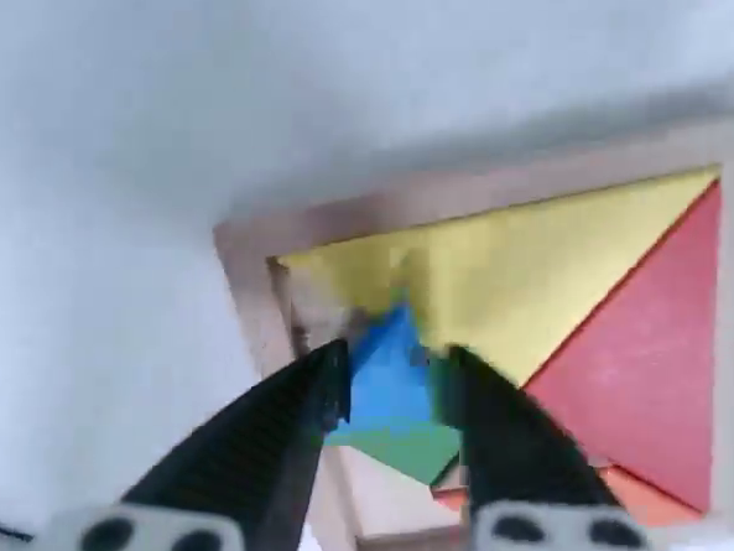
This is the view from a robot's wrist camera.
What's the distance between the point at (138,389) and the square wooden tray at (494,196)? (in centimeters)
10 centimetres

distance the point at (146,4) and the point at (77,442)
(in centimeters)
12 centimetres

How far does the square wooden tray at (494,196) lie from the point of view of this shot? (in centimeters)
12 centimetres

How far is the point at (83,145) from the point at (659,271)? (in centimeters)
13 centimetres

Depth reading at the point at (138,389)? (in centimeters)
15 centimetres

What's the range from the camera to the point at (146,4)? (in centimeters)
11 centimetres

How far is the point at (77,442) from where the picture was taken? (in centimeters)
16 centimetres

